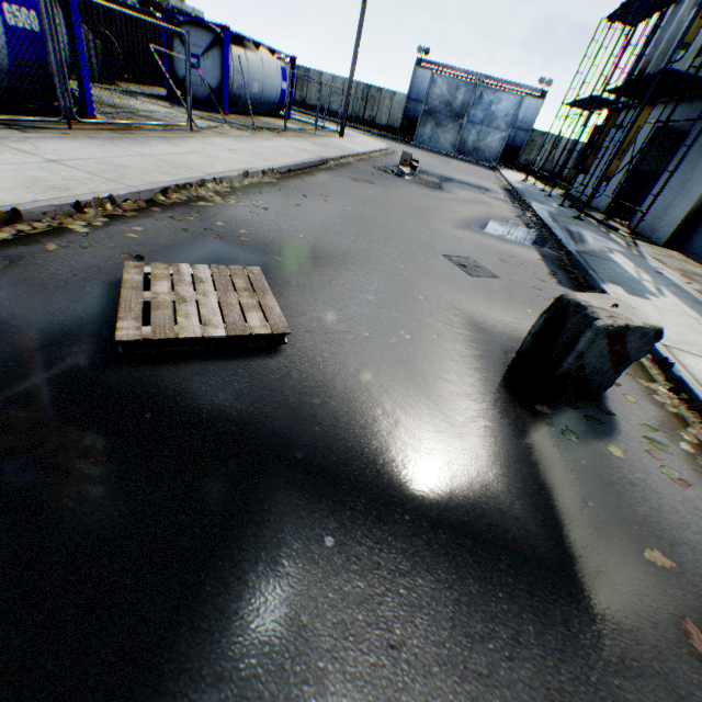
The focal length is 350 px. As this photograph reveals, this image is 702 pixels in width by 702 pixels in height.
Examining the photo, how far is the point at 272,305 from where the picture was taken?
341 centimetres

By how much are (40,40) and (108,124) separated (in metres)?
1.75

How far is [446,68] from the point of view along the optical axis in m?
30.9

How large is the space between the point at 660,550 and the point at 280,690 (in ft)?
8.24

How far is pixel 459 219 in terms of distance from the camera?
959 cm

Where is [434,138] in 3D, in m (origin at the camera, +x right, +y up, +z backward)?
(8.00, 20.24, -33.47)

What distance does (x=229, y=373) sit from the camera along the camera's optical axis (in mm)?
2758

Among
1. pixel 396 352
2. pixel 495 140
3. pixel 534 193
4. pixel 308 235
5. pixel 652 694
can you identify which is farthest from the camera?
pixel 495 140

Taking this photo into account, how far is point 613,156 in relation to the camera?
12602 mm

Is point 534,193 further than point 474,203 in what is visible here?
Yes

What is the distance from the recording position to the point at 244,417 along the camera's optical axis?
244cm

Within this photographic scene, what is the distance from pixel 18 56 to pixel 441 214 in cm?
942

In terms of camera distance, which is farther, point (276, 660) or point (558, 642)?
point (558, 642)

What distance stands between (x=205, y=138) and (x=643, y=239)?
51.5 feet

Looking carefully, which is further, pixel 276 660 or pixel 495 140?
pixel 495 140

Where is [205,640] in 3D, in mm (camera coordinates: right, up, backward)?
(-602, -1197, -1454)

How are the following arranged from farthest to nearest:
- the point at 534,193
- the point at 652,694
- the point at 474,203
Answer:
the point at 534,193 → the point at 474,203 → the point at 652,694

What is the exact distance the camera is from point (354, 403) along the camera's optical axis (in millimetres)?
2805

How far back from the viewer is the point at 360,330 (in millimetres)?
3723

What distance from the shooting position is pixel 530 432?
2.99m

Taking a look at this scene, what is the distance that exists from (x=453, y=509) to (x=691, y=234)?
51.6 feet

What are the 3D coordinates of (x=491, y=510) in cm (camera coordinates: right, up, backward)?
(91, -103, -228)

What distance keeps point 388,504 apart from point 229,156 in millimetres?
9173
